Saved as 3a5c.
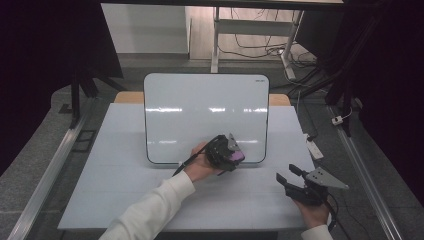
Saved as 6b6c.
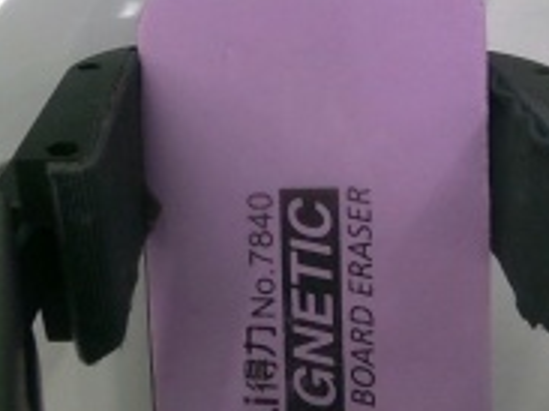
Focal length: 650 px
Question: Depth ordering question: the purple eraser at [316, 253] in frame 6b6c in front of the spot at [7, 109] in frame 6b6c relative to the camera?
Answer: yes

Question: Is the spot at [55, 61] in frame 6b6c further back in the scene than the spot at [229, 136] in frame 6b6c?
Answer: yes

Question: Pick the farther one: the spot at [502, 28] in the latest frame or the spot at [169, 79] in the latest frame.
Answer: the spot at [502, 28] in the latest frame

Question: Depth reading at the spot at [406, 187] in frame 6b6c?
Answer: 9 centimetres

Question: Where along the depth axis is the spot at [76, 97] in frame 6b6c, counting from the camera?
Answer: 9 centimetres

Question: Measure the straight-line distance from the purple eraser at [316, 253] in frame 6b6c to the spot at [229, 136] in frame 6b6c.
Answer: 2 centimetres

